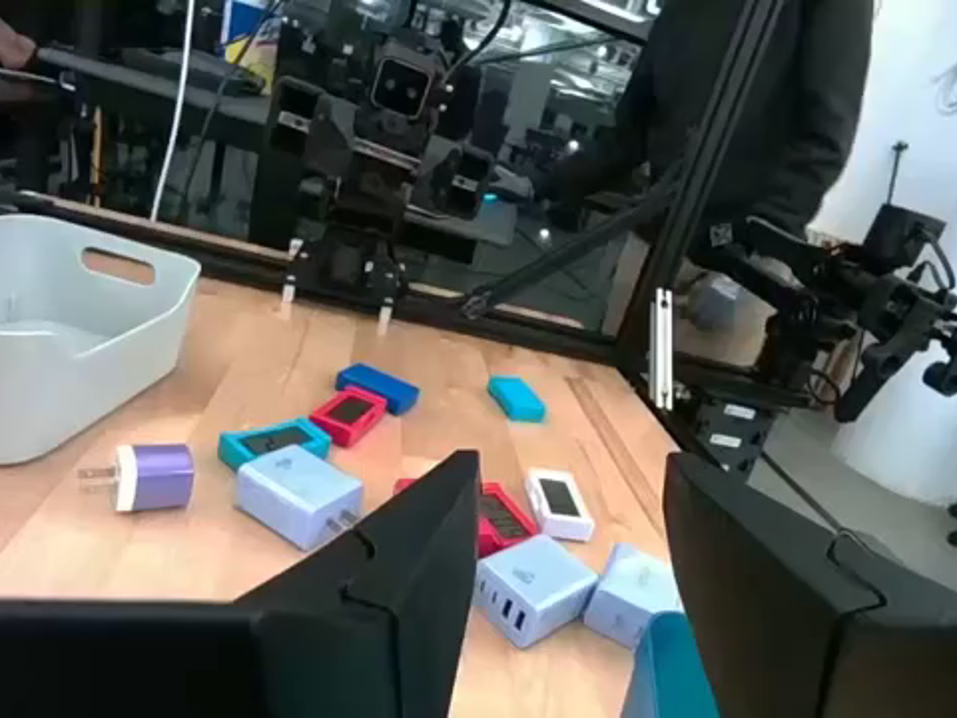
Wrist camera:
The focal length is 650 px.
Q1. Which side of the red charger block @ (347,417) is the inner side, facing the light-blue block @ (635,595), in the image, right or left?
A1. right

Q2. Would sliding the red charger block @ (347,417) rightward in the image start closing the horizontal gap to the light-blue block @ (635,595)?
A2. yes

